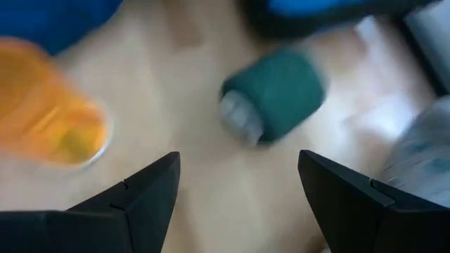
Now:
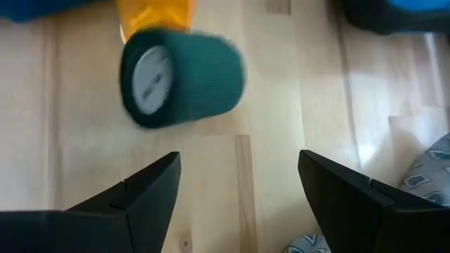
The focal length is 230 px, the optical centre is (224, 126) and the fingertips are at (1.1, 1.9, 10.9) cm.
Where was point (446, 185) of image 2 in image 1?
[421, 186]
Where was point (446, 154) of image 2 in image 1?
[417, 145]
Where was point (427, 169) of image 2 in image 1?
[401, 167]
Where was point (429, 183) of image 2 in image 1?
[407, 186]
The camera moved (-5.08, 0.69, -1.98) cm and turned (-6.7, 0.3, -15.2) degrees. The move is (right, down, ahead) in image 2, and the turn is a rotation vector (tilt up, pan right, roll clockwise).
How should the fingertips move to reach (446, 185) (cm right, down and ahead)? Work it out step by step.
In image 1: (421, 186)
Lens distortion: small
Corrected for the turn = (421, 186) rotated by (6.7, -0.3, 15.2) degrees = (394, 205)
Disparity in x = 394 − 446 = -52 px
Pixels from centre = 394 − 224 = 170 px
Depth = (focal length × move right − pixels from centre × move ahead) ÷ disparity = (230 × (-5.08) − 170 × (-1.98)) ÷ (-52) = (-1168.4 − (-336.6)) ÷ (-52) = -831.8 ÷ (-52) = 16.0 cm
Right of the camera ≈ 15.7 cm
Down from the camera ≈ 4.2 cm
From the fingertips = (right, down, depth) − fingertips = (15.7, 4.2, 16.0) − (1.1, 1.9, 10.9) = (14.6, 2.3, 5.1) cm
Is that point where the fingertips would close? no
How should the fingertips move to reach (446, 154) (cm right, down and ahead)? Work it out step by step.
In image 1: (417, 145)
Lens distortion: small
Corrected for the turn = (417, 145) rotated by (6.7, -0.3, 15.2) degrees = (404, 167)
Disparity in x = 404 − 446 = -42 px
Pixels from centre = 404 − 224 = 180 px
Depth = (focal length × move right − pixels from centre × move ahead) ÷ disparity = (230 × (-5.08) − 180 × (-1.98)) ÷ (-42) = (-1168.4 − (-356.4)) ÷ (-42) = -812 ÷ (-42) = 19.3 cm
Right of the camera ≈ 19.0 cm
Down from the camera ≈ 2.4 cm
From the fingertips = (right, down, depth) − fingertips = (19.0, 2.4, 19.3) − (1.1, 1.9, 10.9) = (17.9, 0.5, 8.4) cm
Is that point where the fingertips would close? no
